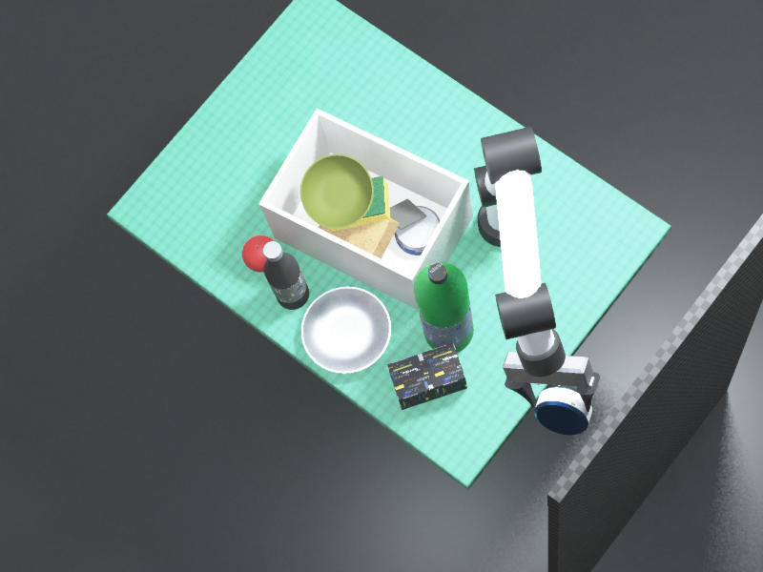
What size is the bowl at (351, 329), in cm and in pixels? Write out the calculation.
True size ≈ 15.6 cm
Edge pixels: (301, 329), (390, 329)
Apparent size = 390 − 301 = 89 px
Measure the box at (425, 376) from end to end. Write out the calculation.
True size ≈ 11.8 cm
Edge pixels: (394, 387), (460, 365)
Apparent size = √((460 − 394)² + (387 − 365)²) = 70 px
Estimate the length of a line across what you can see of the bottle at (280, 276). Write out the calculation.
True size ≈ 6.0 cm
Edge pixels: (268, 282), (300, 268)
Apparent size = √((300 − 268)² + (282 − 268)²) = 35 px
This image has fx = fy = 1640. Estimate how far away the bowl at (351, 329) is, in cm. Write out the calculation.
Distance = focal length × true size ÷ apparent size = 1640 × 15.6 ÷ 89 = 287.5 cm
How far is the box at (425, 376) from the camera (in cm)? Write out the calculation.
Distance = focal length × true size ÷ apparent size = 1640 × 11.8 ÷ 70 = 276.5 cm
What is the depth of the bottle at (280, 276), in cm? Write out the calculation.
Distance = focal length × true size ÷ apparent size = 1640 × 6.0 ÷ 35 = 281.1 cm
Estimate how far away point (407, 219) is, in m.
2.90
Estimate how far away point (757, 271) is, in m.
2.57
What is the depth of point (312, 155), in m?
2.93
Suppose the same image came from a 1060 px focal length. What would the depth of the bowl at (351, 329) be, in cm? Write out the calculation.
Distance = focal length × true size ÷ apparent size = 1060 × 15.6 ÷ 89 = 185.8 cm
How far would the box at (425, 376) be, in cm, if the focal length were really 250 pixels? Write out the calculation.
Distance = focal length × true size ÷ apparent size = 250 × 11.8 ÷ 70 = 42.1 cm
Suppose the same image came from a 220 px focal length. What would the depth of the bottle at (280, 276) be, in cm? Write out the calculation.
Distance = focal length × true size ÷ apparent size = 220 × 6.0 ÷ 35 = 37.7 cm
